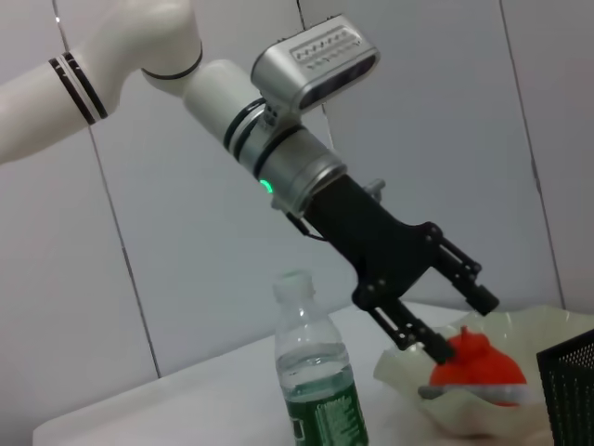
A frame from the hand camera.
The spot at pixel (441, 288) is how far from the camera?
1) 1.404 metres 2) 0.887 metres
2)
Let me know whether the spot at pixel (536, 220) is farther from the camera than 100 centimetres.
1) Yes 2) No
2)
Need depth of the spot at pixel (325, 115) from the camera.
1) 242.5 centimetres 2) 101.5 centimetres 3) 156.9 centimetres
2)
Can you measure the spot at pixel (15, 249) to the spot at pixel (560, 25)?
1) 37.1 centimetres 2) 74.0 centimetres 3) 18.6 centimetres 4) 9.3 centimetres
2)
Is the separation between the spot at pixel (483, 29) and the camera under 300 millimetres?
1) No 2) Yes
1)
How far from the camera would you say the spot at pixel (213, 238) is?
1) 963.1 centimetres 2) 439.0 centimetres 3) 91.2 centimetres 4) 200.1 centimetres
3)
